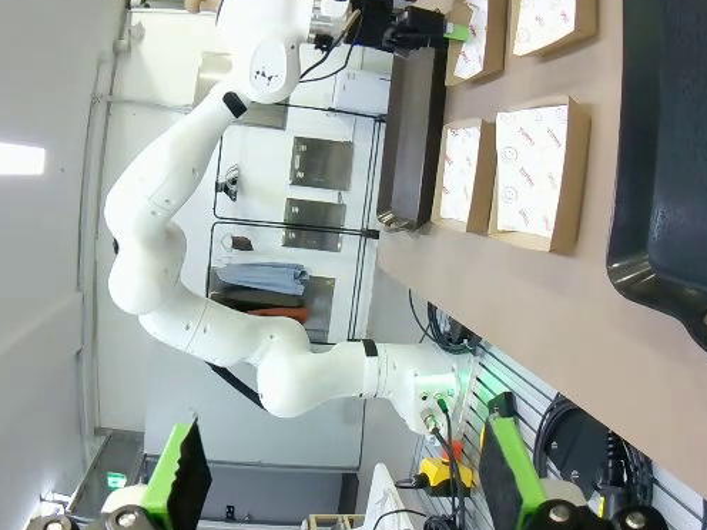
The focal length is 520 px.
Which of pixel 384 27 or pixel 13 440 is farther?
pixel 13 440

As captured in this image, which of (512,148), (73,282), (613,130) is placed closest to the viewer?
(613,130)

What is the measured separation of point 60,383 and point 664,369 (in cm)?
388.9

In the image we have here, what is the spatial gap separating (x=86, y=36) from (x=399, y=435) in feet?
11.979

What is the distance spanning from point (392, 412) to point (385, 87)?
2.633 m

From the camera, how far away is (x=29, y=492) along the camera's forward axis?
2.630 m

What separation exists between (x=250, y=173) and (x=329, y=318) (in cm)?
140.3

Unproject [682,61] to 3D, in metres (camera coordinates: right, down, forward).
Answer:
(0.237, -0.148, 0.301)

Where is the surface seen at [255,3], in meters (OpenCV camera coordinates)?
(-0.130, -0.359, 0.638)

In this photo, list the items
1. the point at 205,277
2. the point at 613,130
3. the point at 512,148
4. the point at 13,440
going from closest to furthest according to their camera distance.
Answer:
the point at 613,130 → the point at 512,148 → the point at 13,440 → the point at 205,277

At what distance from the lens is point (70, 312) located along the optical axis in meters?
3.506

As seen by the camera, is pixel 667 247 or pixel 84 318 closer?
pixel 667 247

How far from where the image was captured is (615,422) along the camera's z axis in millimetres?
353

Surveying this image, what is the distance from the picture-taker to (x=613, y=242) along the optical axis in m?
0.349

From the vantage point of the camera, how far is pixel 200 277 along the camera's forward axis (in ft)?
13.775

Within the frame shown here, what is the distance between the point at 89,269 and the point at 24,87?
1.733 metres

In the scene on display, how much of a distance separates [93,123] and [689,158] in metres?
4.233

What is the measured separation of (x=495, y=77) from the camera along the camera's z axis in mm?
618

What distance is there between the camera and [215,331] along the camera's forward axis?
844 millimetres

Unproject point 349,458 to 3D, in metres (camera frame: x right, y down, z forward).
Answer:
(-0.024, 1.714, 4.381)

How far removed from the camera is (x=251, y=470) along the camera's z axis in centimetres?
425.8

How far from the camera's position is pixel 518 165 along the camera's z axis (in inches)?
20.70

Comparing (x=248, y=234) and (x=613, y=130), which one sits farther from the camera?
(x=248, y=234)
